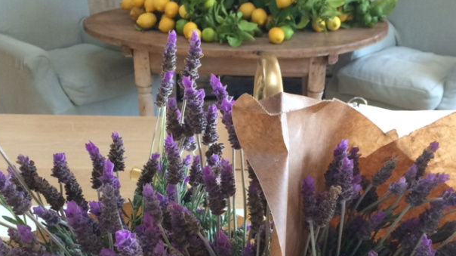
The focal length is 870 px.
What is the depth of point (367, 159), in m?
1.684
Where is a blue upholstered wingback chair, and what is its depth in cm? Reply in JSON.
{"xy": [435, 21], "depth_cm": 403.4}
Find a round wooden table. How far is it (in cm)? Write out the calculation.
Pixel: (230, 59)
Opposite edges: (85, 29), (382, 38)
Apparent span = √((382 - 85)² + (38 - 29)²) = 297 px
True span ≈ 116.8 cm
Depth = focal length × true span / apparent span = 870 × 116.8 / 297 = 342.1 cm
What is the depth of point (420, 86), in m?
3.579
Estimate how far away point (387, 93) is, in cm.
368.2
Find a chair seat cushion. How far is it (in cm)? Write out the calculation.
Pixel: (398, 78)
Opposite edges: (337, 78), (446, 76)
Apparent span = √((446 - 337)² + (78 - 76)²) = 109 px
True span ≈ 46.6 cm
Depth = focal length × true span / apparent span = 870 × 46.6 / 109 = 371.9 cm
